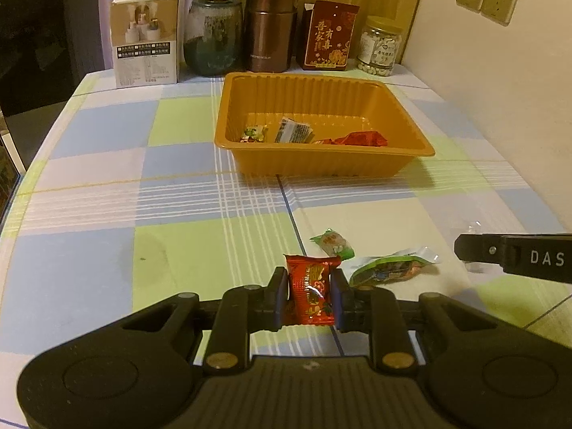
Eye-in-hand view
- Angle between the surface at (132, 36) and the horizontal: 90 deg
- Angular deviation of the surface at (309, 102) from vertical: 14 deg
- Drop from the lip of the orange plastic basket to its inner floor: 0.062 m
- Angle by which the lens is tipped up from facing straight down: 41 deg
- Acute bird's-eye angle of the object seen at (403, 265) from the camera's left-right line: 13 deg
